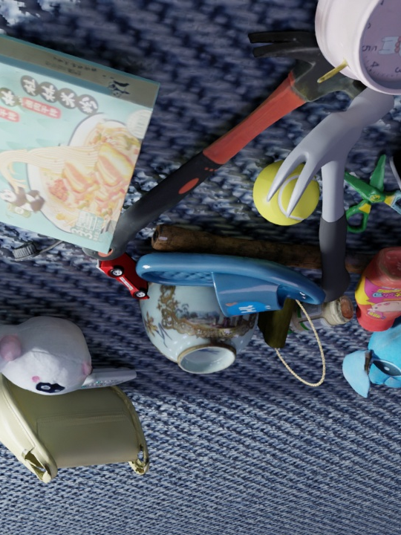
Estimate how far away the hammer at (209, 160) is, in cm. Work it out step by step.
Edge pixels: (85, 251), (343, 75)
Physical size across the line of sight ≈ 30.6 cm
Size in the image = √((343 - 85)² + (251 - 75)²) = 312 px
Focal length ≈ 680 px
Distance from the camera = focal length × physical size / size in the image = 680 × 30.6 / 312 = 66.7 cm
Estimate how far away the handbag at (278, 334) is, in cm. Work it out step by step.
Edge pixels: (277, 309), (318, 386)
Physical size across the line of sight ≈ 10.2 cm
Size in the image = √((318 - 277)² + (386 - 309)²) = 87 px
Distance from the camera = focal length × physical size / size in the image = 680 × 10.2 / 87 = 79.7 cm
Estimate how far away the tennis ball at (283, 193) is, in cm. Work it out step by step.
Edge pixels: (252, 194), (320, 194)
Physical size across the line of sight ≈ 6.8 cm
Size in the image = 320 - 252 = 68 px
Distance from the camera = focal length × physical size / size in the image = 680 × 6.8 / 68 = 68.0 cm
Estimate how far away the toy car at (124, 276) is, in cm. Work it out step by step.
Edge pixels: (101, 259), (148, 298)
Physical size across the line of sight ≈ 7.1 cm
Size in the image = √((148 - 101)² + (298 - 259)²) = 61 px
Distance from the camera = focal length × physical size / size in the image = 680 × 7.1 / 61 = 79.1 cm
